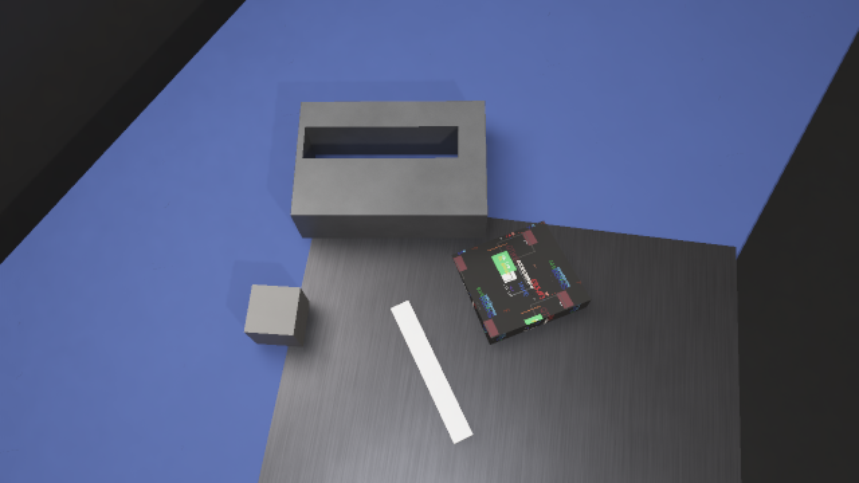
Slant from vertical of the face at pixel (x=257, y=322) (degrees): 90
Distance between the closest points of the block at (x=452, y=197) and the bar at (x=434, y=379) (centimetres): 6.3
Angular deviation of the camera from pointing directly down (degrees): 22
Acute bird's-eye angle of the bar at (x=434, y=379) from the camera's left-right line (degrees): 65
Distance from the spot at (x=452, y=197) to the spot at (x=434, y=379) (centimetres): 15.9
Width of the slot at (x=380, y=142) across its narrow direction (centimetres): 3.3
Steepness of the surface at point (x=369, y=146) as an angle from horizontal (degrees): 90
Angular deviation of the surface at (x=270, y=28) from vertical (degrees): 90
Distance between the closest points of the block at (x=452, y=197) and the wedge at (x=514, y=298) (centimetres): 0.4
